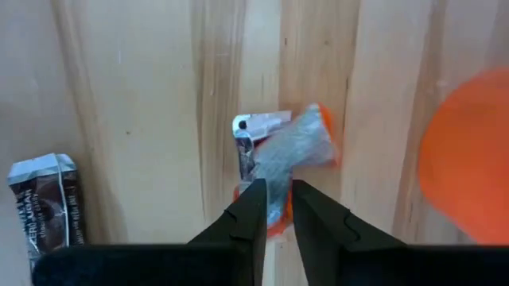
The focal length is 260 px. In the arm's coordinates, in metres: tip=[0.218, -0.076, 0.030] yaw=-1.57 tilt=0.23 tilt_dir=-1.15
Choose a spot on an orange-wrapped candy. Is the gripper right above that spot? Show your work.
Orange-wrapped candy: at (290, 151)
Spot straight below the gripper: (275, 183)
Offset right in the image ≈ 0.008 m
Offset up in the image ≈ 0.014 m
Image right, in the arm's axes = (cos(yaw), sin(yaw)) = (cos(-1.57), sin(-1.57)) = (0.001, -1.000)
Image up, in the arm's axes = (-sin(yaw), cos(yaw)) = (1.000, 0.001)
Move = offset right × image right + offset up × image up = 0.008 × (0.001, -1.000) + 0.014 × (1.000, 0.001) = (0.014, -0.008) m
Goal = tip + move = (0.218, -0.076) + (0.014, -0.008) = (0.232, -0.084) m
Distance to move = √(0.014² + (-0.008)²) = 0.016 m
Lined up (within 0.02 m)? 0.016 < 0.02, so yes
